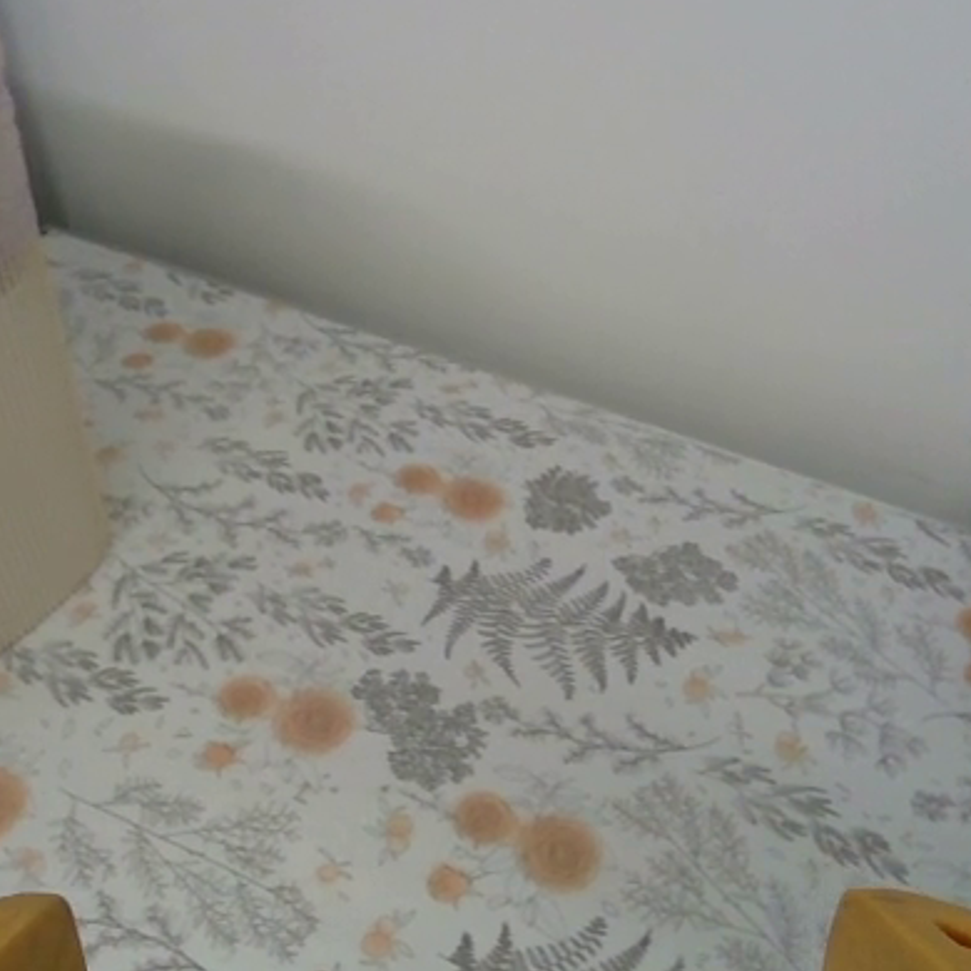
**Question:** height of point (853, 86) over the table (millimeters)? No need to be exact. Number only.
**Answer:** 227

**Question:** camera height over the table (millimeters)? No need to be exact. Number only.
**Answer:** 447

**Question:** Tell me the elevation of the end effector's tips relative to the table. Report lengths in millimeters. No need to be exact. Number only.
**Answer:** 355

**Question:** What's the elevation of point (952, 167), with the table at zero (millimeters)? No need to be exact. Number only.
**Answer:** 197

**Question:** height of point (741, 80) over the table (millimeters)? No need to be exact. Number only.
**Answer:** 218

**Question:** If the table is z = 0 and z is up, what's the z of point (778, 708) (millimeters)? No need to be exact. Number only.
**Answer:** 0

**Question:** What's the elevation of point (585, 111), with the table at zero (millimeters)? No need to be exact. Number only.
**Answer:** 181

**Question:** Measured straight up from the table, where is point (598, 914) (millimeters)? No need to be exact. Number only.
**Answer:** 0

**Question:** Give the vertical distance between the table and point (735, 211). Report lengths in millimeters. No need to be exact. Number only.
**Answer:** 141

